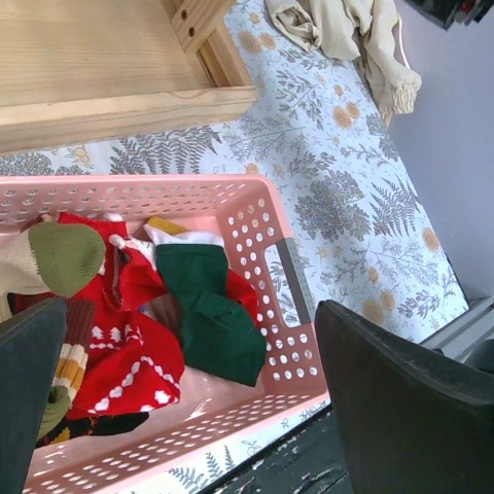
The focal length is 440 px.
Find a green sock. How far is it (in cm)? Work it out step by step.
Location: (221, 339)
Endpoints: (193, 244), (234, 381)
Size in pixels = sqrt((234 - 193)^2 + (381 - 244)^2) = 143 px
True size: about 12.9 cm
Depth = focal length * true size / size in pixels = 440 * 12.9 / 143 = 39.7 cm
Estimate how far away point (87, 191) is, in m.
0.334
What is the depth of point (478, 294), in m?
0.749
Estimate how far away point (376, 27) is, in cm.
71.4
